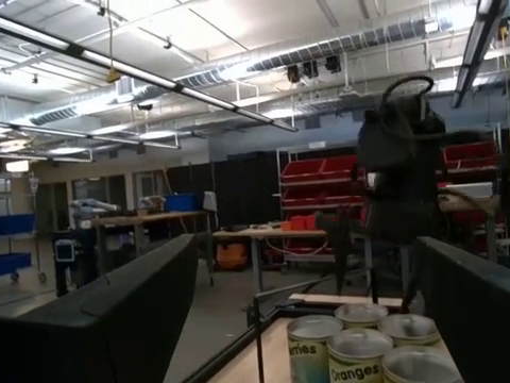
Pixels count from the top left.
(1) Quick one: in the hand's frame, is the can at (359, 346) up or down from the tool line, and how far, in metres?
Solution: In the gripper's own frame, the vertical correction needed to align with the can at (359, 346) is 0.199 metres down.
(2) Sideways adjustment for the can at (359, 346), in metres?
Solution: I need to move sideways to line up with the can at (359, 346), and the move is 0.065 metres to the right.
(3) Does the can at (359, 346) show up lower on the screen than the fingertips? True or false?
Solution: True.
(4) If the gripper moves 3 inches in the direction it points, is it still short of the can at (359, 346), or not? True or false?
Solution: true
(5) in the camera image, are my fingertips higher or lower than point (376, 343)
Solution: The fingertips are higher in the camera image.
